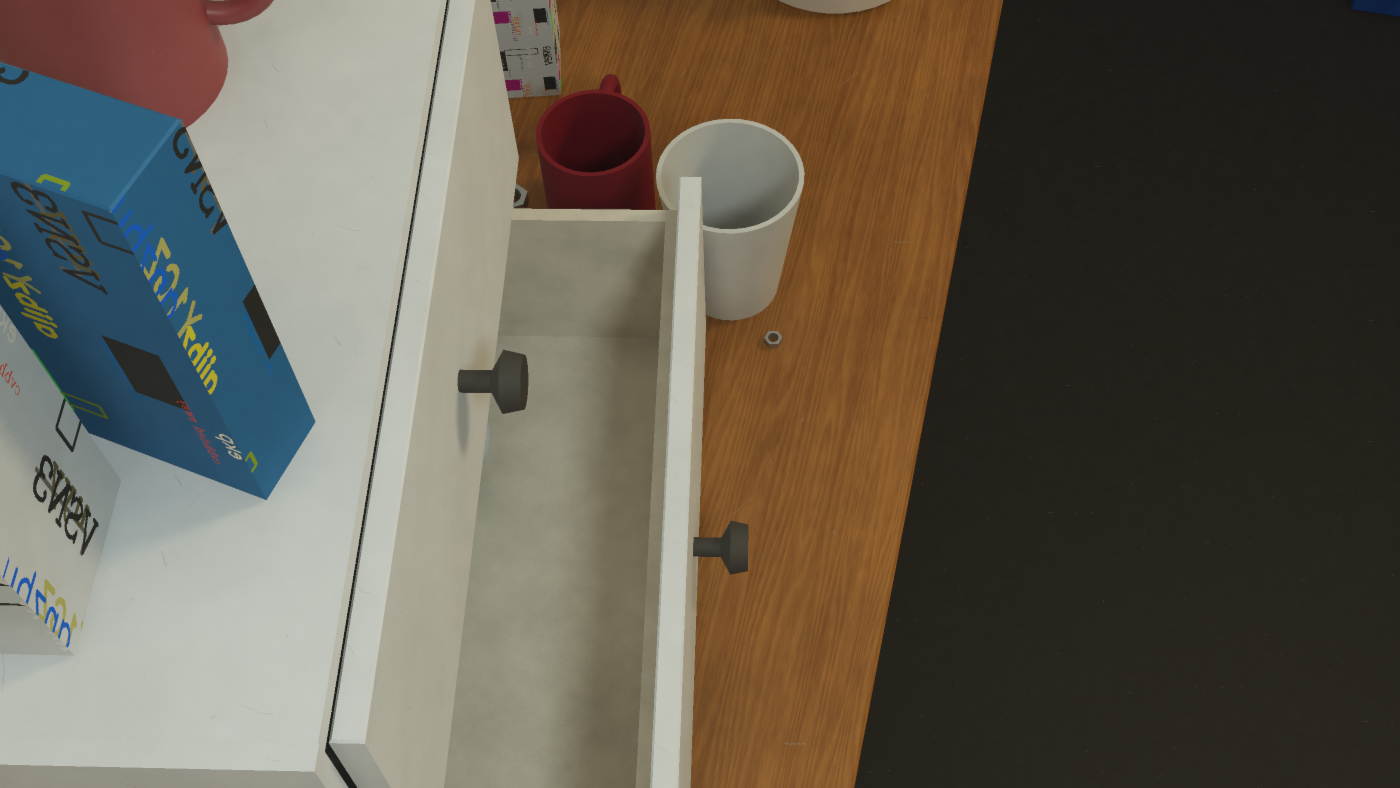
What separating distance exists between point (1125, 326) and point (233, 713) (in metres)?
1.619

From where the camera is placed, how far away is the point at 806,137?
3.464 ft

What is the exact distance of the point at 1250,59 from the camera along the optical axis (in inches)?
86.62

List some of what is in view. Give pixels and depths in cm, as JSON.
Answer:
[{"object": "mug", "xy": [596, 146], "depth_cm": 101.5}, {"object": "box", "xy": [139, 286], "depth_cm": 44.6}]

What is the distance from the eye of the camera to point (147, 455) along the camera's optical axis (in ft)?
1.845

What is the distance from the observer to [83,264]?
0.449 meters

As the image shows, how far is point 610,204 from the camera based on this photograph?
962 mm

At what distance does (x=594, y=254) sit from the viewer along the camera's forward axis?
0.887 meters

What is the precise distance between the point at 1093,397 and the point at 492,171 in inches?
51.18

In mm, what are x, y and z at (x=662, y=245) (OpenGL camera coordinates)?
(-21, 83, -878)

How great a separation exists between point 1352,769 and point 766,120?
41.45 inches

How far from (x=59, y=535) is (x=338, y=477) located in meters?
0.094

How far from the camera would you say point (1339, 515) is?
1817mm

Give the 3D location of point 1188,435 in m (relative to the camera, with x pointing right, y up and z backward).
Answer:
(0.586, -0.050, -1.878)

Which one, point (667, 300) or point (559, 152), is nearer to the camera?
point (667, 300)

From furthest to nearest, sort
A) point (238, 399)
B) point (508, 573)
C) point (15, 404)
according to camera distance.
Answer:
point (508, 573) > point (238, 399) > point (15, 404)

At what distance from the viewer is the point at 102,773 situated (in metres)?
0.506

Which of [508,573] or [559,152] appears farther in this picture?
[559,152]
